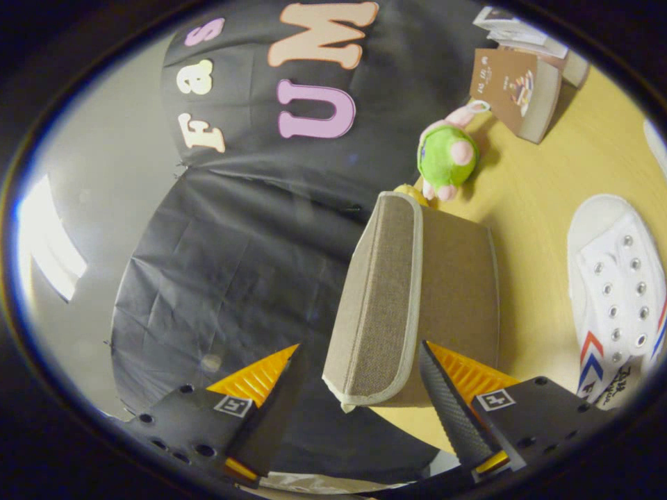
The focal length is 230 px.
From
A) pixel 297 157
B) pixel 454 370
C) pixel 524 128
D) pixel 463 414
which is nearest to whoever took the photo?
pixel 463 414

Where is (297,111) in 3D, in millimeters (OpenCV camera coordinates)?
(-161, -615, 726)

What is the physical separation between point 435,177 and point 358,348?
35.9cm

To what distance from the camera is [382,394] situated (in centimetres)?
14.4

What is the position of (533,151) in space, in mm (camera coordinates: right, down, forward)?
(264, -164, 192)

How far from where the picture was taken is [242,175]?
45.54 inches

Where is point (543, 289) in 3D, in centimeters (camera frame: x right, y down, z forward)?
(21.9, 4.7, 16.1)

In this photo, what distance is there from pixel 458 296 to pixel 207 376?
97.2cm

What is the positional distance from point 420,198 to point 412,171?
43.7cm

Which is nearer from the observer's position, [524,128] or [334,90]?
[524,128]

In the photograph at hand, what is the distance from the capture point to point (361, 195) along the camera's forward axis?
3.512 feet

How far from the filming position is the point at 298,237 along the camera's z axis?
1.037 m

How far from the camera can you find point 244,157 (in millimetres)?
1041

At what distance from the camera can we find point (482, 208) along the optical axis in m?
0.313

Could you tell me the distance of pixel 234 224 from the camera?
104.3cm

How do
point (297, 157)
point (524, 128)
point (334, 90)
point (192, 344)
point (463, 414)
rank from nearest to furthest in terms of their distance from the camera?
point (463, 414) → point (524, 128) → point (334, 90) → point (192, 344) → point (297, 157)

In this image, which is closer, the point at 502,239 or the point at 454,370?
the point at 454,370

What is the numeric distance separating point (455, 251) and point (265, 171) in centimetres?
111.3

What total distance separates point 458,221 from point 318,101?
2.424 ft

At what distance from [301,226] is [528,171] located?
951 millimetres

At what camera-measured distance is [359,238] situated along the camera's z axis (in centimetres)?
104.1

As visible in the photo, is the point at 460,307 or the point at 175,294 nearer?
the point at 460,307

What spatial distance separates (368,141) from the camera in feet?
2.574
